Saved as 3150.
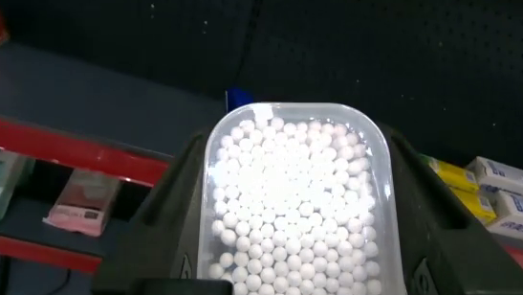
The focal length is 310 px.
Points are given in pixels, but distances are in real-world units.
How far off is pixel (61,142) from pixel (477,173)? 60.1 centimetres.
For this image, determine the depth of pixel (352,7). 53.9 centimetres.
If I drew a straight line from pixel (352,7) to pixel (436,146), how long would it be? 38.2 centimetres.
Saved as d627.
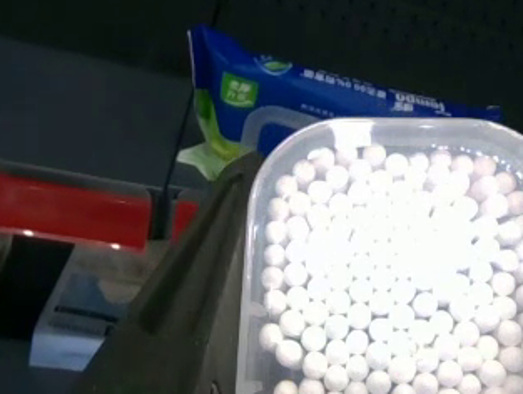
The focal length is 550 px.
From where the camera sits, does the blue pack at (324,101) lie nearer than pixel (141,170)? Yes.
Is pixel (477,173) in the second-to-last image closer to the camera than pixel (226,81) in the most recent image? No.
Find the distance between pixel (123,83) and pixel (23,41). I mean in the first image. 17.5 centimetres.
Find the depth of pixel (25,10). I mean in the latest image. 51.2 centimetres.
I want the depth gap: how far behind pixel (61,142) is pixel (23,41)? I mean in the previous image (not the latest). 9.6 centimetres.
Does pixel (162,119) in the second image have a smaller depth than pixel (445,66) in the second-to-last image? Yes.
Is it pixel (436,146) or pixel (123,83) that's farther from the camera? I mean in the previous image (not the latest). Pixel (436,146).
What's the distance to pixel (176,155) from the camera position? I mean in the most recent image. 41.8 centimetres.
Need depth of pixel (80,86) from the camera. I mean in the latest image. 45.4 centimetres.
